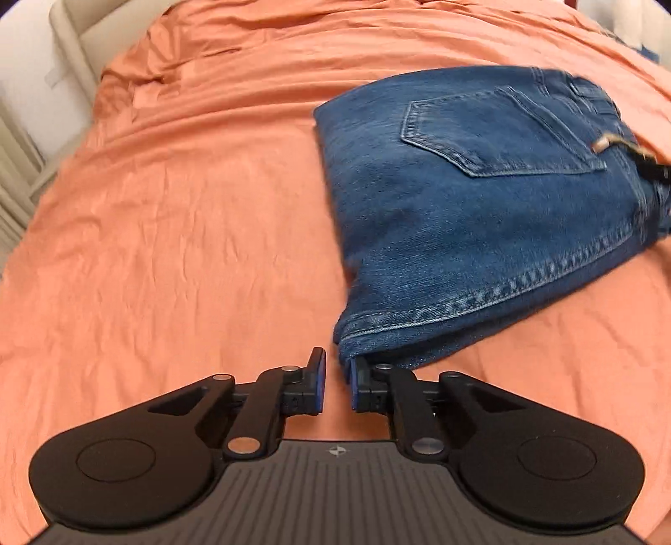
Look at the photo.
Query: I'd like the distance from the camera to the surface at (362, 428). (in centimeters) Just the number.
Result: 15
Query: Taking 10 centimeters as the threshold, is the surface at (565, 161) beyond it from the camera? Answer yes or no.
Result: Yes
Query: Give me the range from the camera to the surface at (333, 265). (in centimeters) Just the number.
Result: 21
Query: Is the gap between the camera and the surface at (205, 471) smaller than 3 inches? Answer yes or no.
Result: Yes
